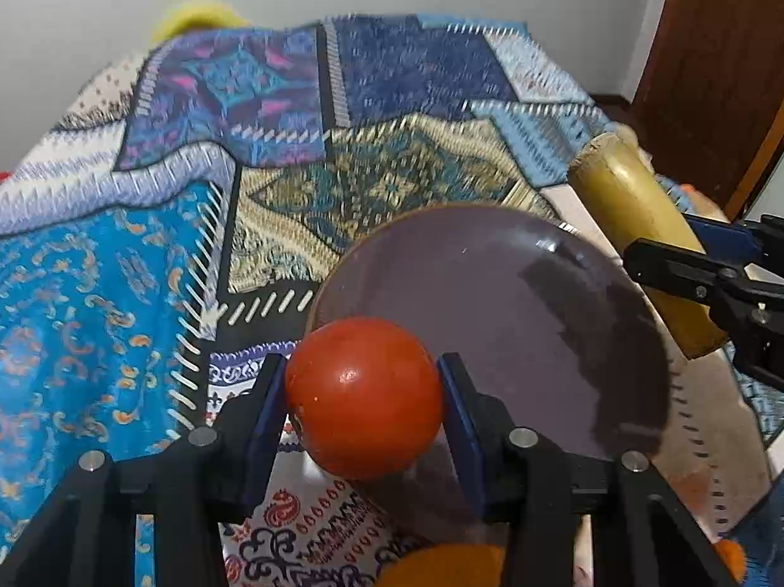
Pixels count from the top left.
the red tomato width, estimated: 41mm
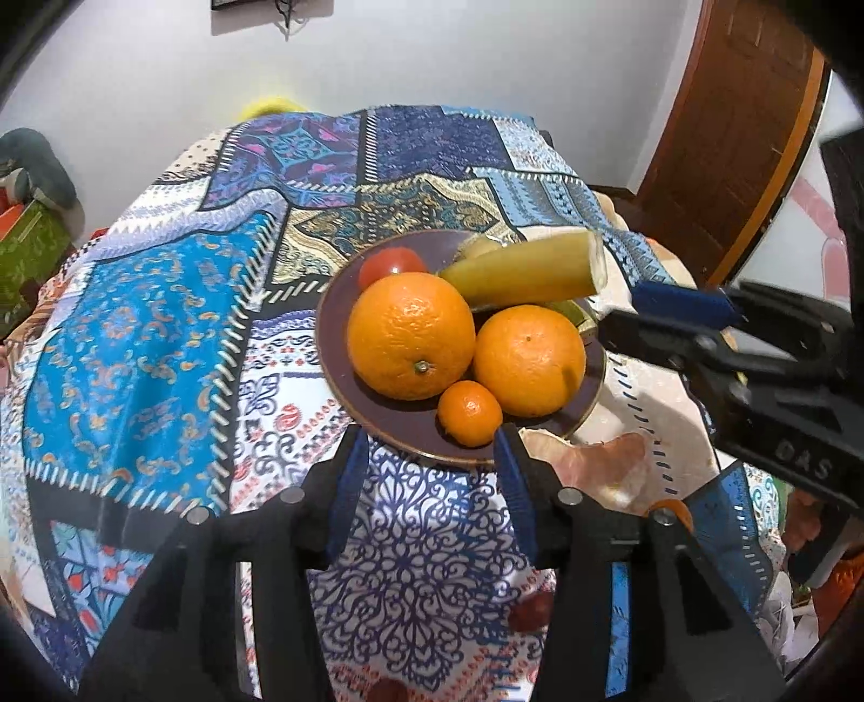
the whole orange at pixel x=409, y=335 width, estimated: 64mm
